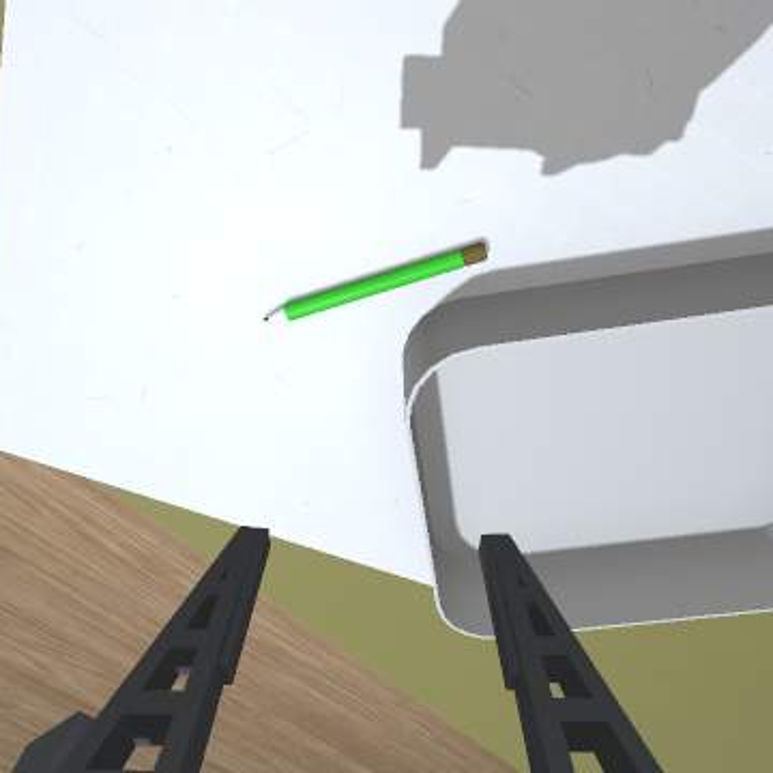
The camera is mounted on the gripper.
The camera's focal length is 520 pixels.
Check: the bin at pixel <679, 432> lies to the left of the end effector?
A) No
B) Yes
A
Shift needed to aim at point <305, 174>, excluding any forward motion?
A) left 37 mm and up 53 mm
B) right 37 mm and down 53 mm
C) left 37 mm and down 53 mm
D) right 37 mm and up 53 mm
A
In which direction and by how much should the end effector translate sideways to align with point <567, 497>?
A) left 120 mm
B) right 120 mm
B
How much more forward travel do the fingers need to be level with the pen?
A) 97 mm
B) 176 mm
B
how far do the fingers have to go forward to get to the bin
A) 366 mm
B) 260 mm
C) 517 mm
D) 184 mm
D
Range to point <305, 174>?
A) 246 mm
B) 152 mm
A
